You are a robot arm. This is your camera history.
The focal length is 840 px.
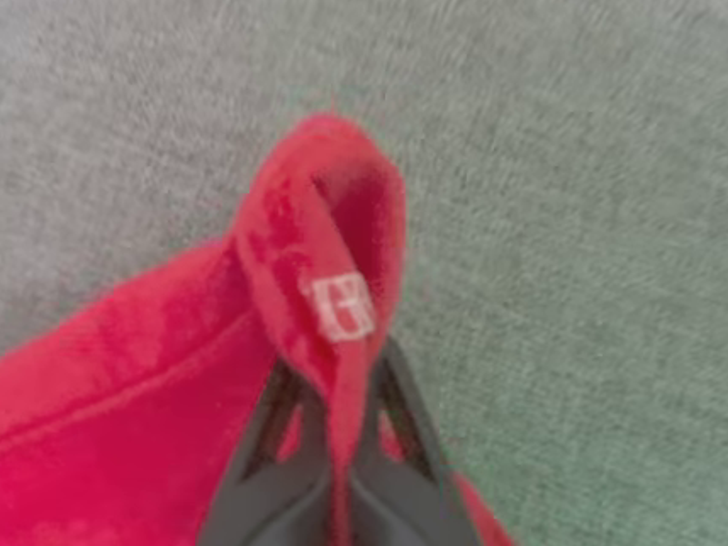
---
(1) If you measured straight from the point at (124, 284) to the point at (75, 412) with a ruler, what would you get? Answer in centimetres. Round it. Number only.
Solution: 2
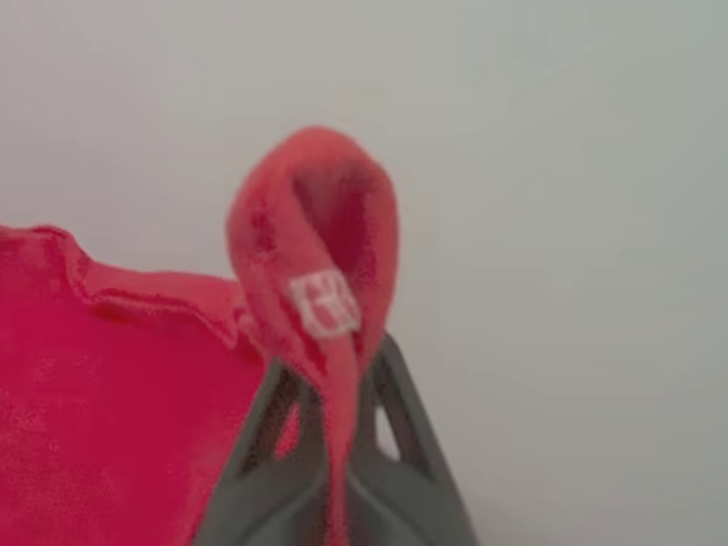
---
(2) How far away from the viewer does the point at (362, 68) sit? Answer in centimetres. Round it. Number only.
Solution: 27
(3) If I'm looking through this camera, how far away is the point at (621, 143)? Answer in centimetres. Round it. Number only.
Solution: 27
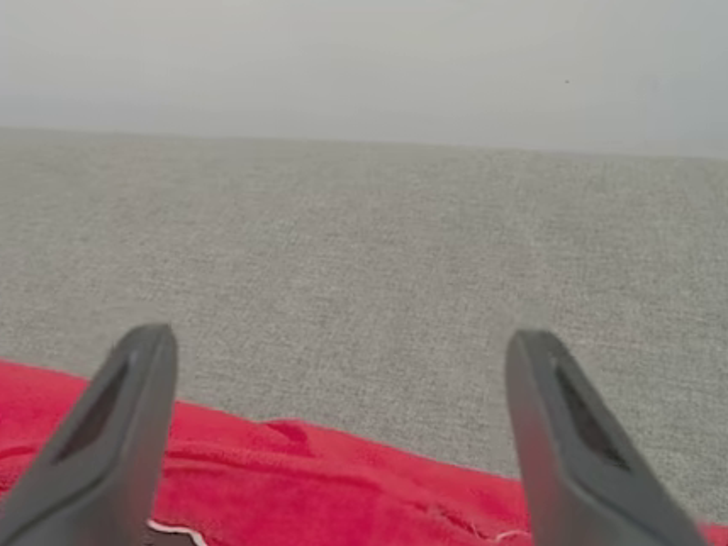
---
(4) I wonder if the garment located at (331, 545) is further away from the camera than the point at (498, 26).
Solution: no
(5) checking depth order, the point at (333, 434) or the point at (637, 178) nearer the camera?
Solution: point at (333, 434)
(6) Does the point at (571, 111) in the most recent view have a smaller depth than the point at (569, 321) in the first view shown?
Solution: no
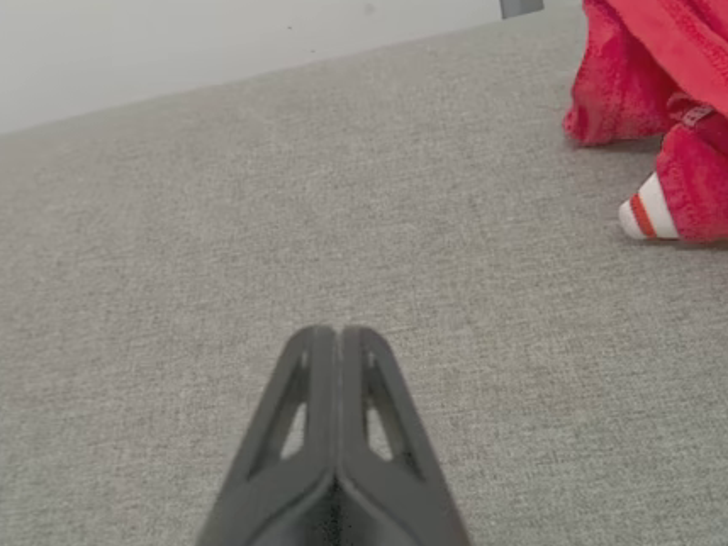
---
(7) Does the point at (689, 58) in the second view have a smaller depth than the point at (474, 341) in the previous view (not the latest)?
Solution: yes
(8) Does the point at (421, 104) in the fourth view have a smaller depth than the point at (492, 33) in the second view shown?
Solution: no
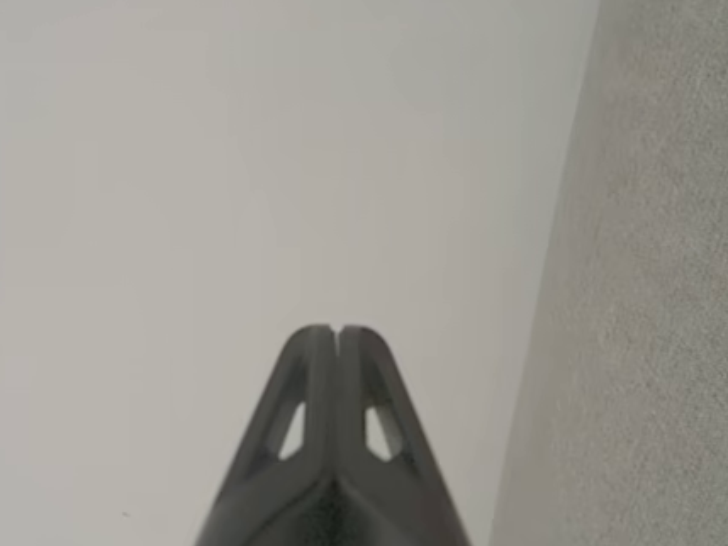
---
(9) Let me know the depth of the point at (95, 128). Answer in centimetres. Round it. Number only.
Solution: 54
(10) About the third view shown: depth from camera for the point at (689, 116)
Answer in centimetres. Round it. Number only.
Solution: 59
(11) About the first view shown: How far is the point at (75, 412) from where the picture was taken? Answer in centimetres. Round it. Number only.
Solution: 13
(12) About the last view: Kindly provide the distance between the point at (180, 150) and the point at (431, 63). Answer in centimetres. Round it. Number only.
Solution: 17
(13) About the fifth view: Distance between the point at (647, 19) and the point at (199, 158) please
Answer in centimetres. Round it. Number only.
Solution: 33
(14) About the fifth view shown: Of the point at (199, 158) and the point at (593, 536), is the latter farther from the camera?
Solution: no
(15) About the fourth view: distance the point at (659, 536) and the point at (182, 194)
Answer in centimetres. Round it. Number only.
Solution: 22
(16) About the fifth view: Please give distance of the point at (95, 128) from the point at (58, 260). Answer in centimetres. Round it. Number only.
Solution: 10
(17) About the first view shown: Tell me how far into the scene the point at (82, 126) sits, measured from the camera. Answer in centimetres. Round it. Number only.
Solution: 15
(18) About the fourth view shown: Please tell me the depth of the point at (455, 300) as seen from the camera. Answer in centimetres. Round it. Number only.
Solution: 26
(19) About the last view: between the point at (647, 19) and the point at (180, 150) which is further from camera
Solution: point at (180, 150)
